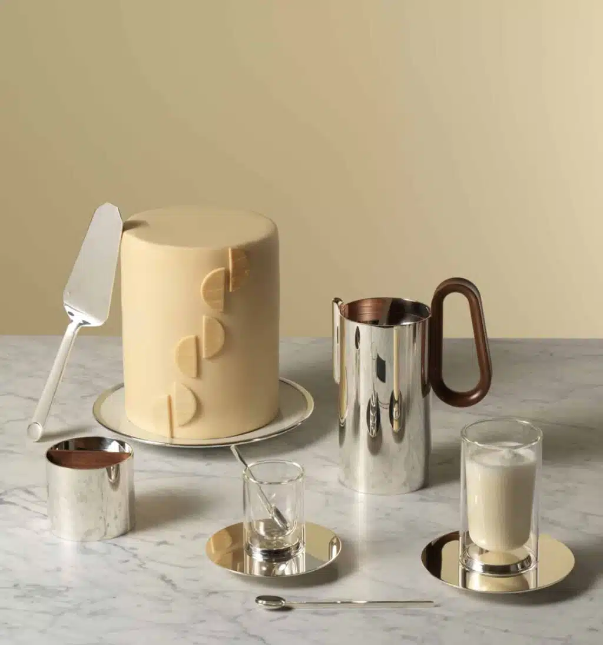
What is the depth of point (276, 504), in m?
2.009
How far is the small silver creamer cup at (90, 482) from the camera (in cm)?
203.3
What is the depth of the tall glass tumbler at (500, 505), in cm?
197.2
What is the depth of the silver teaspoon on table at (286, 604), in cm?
192.9
